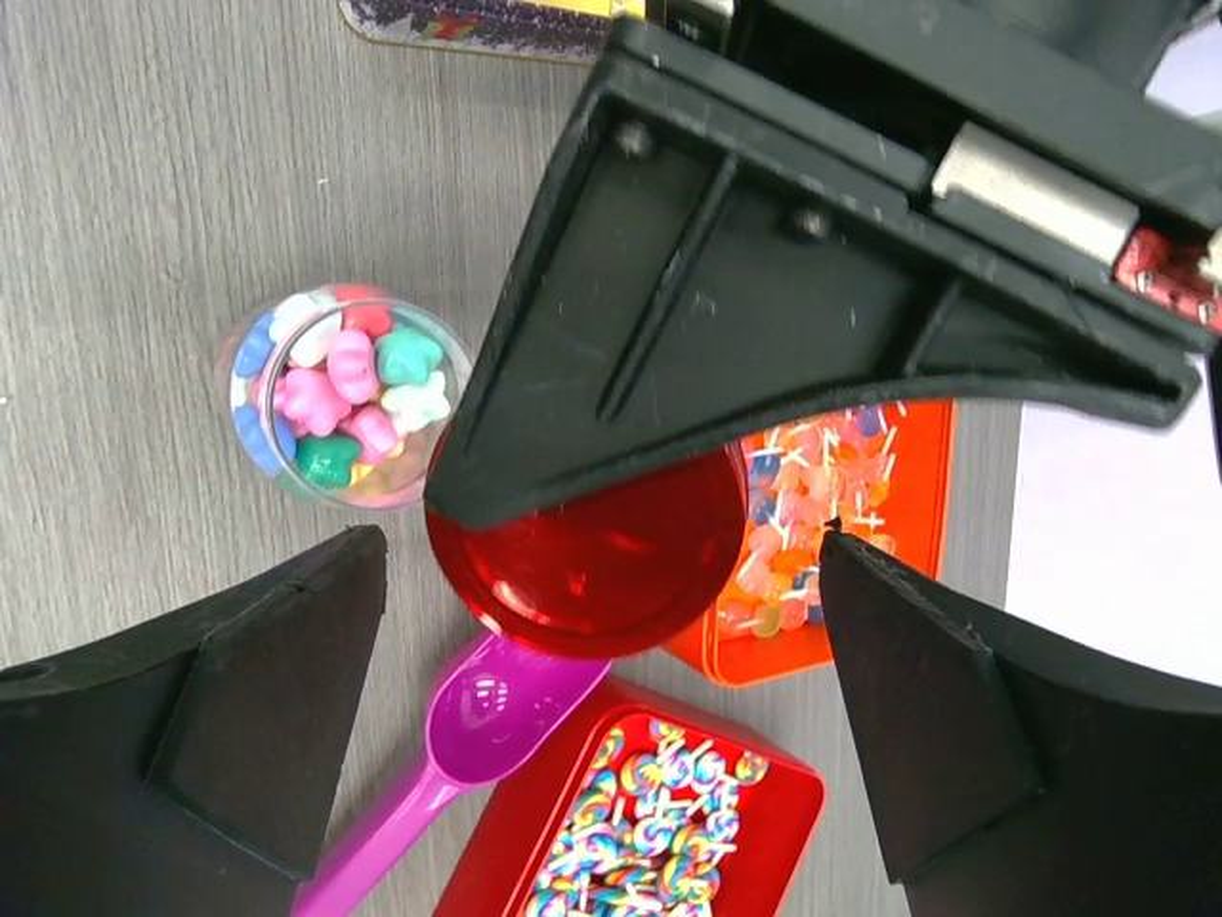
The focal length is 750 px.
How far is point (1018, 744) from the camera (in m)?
0.077
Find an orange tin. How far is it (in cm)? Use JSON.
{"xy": [917, 478], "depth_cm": 48.4}
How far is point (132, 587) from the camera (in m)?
0.297
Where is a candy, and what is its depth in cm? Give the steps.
Position in the image: (350, 392)
Edges: (345, 331), (356, 403)
Apparent size = sqrt((356 - 345)^2 + (403 - 331)^2) = 73 px
Actual size: about 2.4 cm
Depth = focal length * actual size / apparent size = 750 * 2.4 / 73 = 24.7 cm
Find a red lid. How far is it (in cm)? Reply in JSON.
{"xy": [592, 554], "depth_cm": 14.5}
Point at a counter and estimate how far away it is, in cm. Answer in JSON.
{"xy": [115, 230], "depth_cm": 27.7}
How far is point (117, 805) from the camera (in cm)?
6.9
